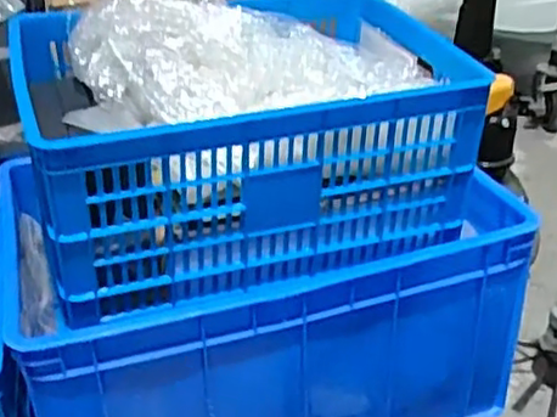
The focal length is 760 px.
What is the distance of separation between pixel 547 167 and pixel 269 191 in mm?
1272

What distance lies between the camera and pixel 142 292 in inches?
30.88

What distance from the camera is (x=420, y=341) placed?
0.935 metres

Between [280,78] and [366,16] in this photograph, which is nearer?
[280,78]

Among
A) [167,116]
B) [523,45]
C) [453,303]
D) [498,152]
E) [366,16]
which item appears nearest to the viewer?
[167,116]

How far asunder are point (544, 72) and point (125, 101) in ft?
4.827

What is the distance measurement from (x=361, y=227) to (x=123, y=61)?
316mm

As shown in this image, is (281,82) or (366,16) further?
(366,16)

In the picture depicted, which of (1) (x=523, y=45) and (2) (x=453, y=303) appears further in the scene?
(1) (x=523, y=45)

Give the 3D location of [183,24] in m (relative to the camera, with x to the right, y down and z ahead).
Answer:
(-0.104, -0.200, 0.833)

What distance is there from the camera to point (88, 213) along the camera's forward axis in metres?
0.713

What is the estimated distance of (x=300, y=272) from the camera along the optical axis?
2.772 feet

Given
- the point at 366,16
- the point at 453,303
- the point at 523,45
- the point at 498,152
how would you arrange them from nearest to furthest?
the point at 453,303, the point at 366,16, the point at 498,152, the point at 523,45

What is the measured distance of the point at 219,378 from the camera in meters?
0.876

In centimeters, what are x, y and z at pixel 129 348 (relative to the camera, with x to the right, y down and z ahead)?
(-14.9, 14.0, 76.1)

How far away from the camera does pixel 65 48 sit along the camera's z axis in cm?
88.8

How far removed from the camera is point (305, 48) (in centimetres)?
90.7

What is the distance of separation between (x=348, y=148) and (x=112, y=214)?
0.244 m

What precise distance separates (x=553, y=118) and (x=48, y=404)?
157.6cm

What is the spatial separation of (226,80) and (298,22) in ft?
0.730

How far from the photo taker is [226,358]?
2.844 ft

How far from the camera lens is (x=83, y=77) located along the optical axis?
0.845 meters

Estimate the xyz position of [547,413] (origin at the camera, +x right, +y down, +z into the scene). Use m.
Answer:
(0.417, 0.319, 1.198)
